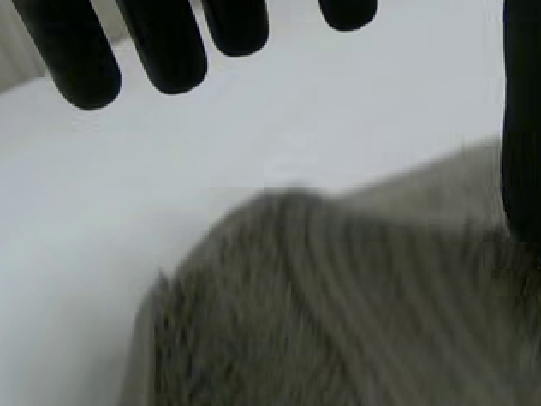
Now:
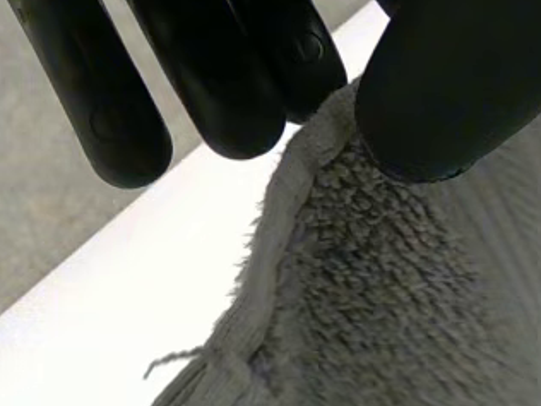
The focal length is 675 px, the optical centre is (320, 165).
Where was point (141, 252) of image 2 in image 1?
out of view
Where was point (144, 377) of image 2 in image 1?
out of view
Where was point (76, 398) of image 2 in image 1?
out of view
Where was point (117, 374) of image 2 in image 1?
out of view
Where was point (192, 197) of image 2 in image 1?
out of view
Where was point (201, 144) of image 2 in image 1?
out of view
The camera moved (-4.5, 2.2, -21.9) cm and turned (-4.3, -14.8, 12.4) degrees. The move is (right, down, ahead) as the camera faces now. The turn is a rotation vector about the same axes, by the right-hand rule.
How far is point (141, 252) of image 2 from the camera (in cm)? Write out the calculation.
Same point in image 1: out of view, so can't triangulate
Estimated depth ~ 63.8 cm
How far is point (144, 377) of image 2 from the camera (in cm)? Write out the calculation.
Same point in image 1: out of view, so can't triangulate
Estimated depth ~ 47.0 cm
